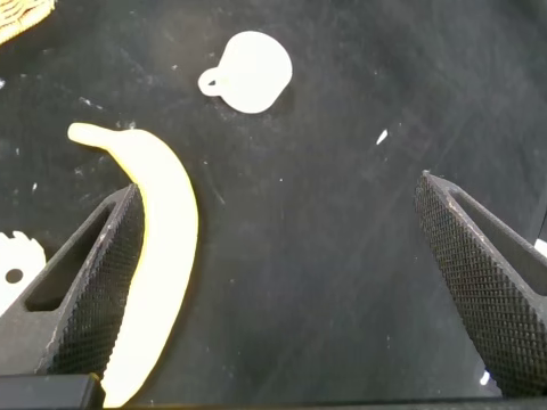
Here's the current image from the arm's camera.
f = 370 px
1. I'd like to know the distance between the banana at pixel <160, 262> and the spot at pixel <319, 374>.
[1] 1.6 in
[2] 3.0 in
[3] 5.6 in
[3] 5.6 in
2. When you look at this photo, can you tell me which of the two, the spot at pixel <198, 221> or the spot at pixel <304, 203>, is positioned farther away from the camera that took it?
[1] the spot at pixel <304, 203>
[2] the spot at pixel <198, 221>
[1] the spot at pixel <304, 203>
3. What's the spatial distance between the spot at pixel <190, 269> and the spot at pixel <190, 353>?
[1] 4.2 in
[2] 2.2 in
[2] 2.2 in
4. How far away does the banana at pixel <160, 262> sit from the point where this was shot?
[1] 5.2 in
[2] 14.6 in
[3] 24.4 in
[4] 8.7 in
[4] 8.7 in
